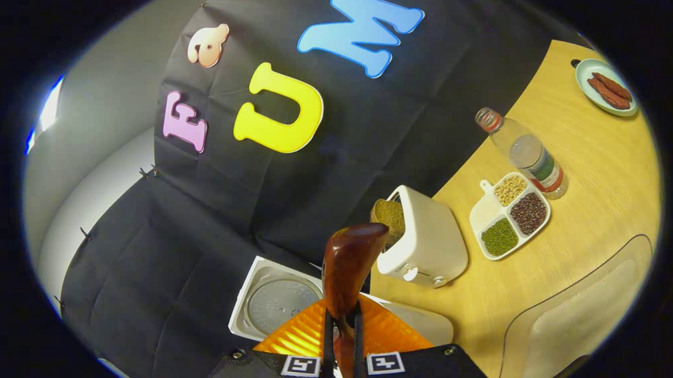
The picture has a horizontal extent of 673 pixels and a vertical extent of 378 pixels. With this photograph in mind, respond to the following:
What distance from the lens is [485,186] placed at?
0.431 meters

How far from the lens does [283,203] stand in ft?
2.922

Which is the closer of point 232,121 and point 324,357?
point 324,357

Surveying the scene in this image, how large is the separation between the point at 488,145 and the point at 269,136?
2.289 ft

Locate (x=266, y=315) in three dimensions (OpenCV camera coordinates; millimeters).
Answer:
(-175, 349, 426)

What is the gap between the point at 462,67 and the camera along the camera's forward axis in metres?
0.462

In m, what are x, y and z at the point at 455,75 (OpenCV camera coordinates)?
(0.350, -0.396, 0.488)

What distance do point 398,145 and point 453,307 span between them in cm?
55.4

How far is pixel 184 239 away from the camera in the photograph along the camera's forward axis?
0.969 m

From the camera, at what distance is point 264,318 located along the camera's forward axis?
0.421m

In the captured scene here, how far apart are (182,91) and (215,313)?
3.688 ft

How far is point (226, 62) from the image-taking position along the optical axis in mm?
572

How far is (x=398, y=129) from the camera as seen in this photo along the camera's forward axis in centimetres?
64.4

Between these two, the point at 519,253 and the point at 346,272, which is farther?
the point at 519,253

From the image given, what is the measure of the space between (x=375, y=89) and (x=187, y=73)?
763 millimetres

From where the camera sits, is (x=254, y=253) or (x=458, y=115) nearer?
(x=458, y=115)

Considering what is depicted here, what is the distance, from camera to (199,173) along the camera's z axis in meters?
0.914

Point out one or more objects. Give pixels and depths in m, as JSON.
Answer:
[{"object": "chopstick holder", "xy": [422, 242], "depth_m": 0.343}, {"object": "spoon", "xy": [349, 265], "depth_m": 0.091}]
